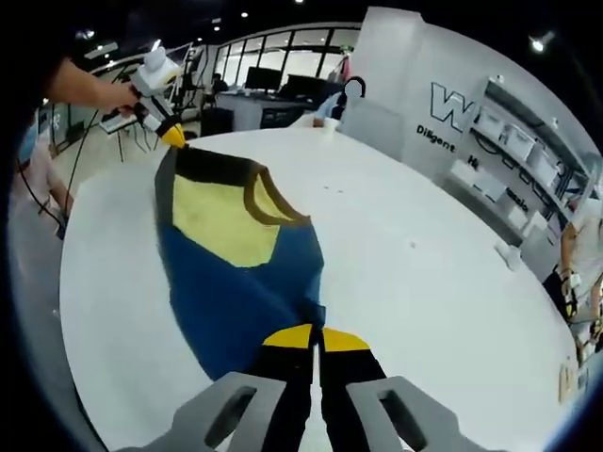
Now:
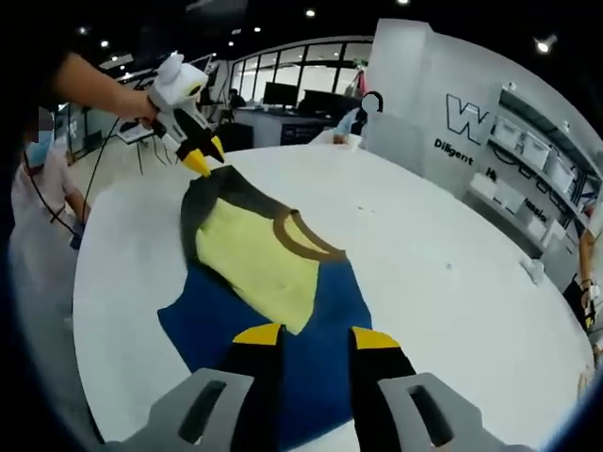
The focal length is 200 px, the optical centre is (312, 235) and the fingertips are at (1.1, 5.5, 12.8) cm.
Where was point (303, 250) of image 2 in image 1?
[268, 217]
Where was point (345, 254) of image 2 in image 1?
[309, 220]
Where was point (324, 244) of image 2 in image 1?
[289, 209]
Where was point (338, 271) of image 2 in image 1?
[300, 235]
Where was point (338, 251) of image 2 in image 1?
[303, 217]
